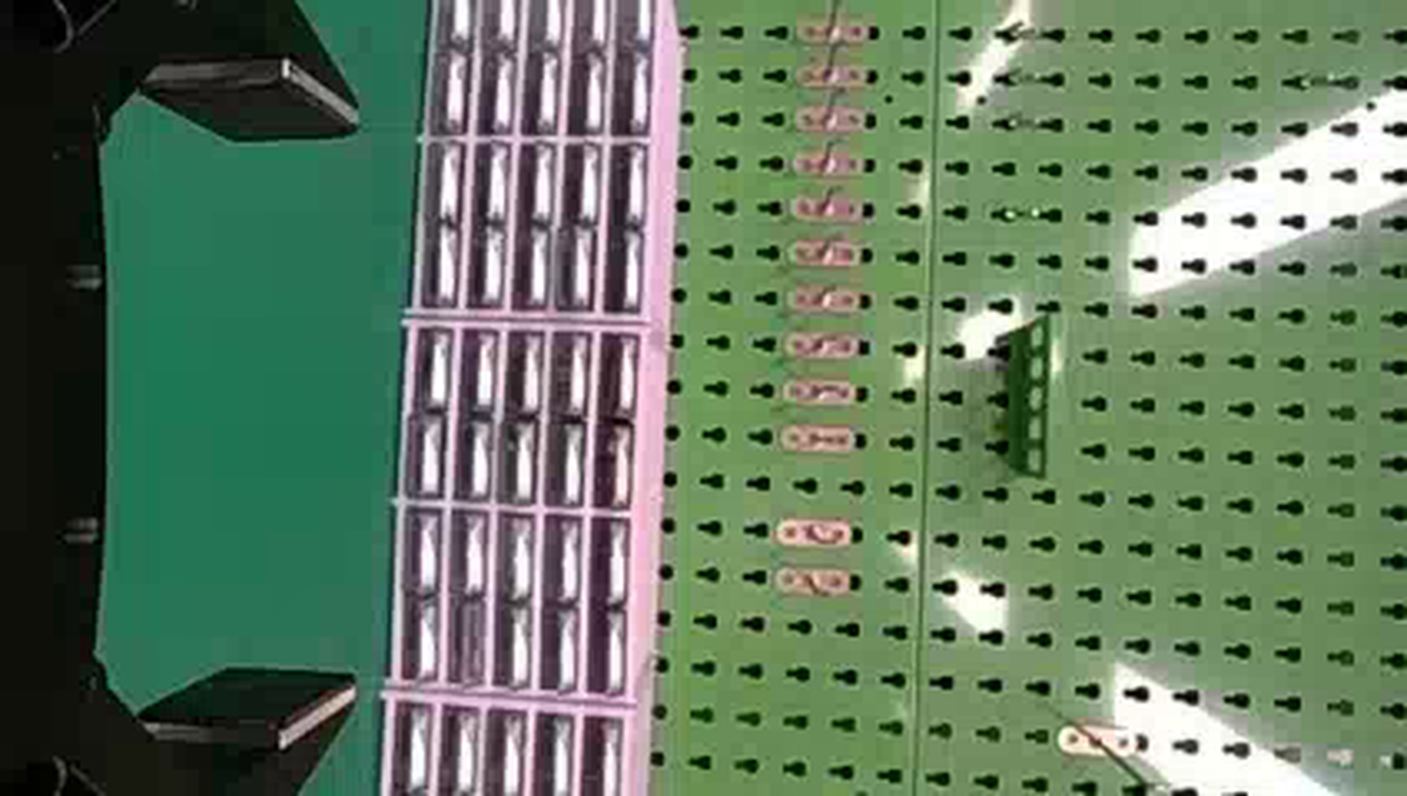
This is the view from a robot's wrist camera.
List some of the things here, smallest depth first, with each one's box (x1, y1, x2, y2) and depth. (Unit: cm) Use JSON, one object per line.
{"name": "shiny metal part", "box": [607, 610, 627, 696], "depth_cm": 61.1}
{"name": "shiny metal part", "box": [604, 521, 630, 607], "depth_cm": 61.5}
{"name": "shiny metal part", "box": [607, 425, 634, 511], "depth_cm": 61.9}
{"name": "shiny metal part", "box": [561, 335, 591, 418], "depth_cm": 62.2}
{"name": "shiny metal part", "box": [504, 421, 538, 504], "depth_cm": 62.3}
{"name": "shiny metal part", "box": [461, 421, 494, 501], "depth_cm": 62.6}
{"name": "shiny metal part", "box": [468, 335, 498, 415], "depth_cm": 63.0}
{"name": "shiny metal part", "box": [531, 146, 557, 226], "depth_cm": 63.7}
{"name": "green terminal block", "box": [999, 315, 1052, 478], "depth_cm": 71.9}
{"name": "green perforated board", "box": [654, 0, 1407, 796], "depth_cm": 73.7}

